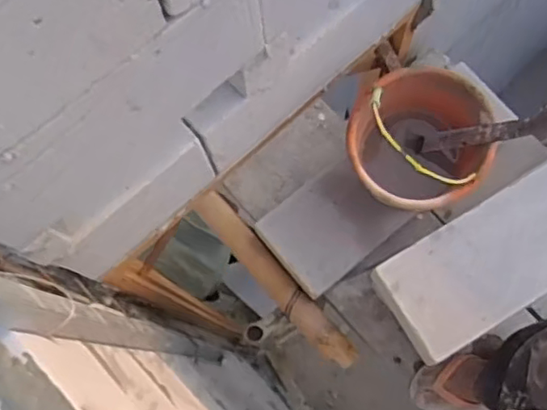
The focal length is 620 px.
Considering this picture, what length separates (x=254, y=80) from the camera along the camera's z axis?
1050 mm

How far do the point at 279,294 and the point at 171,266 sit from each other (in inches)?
37.53

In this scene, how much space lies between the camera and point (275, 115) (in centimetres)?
123.5

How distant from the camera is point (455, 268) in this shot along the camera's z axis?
1151 millimetres

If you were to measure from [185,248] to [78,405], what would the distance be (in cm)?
164.7

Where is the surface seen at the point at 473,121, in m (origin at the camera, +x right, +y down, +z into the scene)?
(0.413, -0.173, 1.253)

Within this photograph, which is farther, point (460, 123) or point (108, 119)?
point (460, 123)

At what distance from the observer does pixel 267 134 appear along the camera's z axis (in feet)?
4.15

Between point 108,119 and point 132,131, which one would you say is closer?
point 108,119

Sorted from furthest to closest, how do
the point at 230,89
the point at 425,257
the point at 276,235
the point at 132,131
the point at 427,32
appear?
the point at 427,32 → the point at 276,235 → the point at 425,257 → the point at 230,89 → the point at 132,131

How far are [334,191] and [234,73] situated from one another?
0.43m

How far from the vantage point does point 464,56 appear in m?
2.52

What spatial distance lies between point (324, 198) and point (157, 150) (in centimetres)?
43.5

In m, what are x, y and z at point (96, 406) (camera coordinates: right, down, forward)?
(-0.193, 0.220, 0.687)

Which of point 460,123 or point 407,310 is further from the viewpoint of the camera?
point 460,123

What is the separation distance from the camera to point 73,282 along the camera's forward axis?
3.840ft

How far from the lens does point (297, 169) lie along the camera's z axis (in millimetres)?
1472

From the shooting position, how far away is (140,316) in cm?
150.6

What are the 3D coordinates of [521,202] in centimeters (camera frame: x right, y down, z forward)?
(48.4, -0.4, 118.1)

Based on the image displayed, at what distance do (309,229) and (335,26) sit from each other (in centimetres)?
43.2

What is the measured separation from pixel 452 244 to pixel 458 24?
1.35m

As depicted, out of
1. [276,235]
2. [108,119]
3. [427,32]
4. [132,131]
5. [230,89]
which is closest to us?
[108,119]

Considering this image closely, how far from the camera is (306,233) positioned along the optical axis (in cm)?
134.2
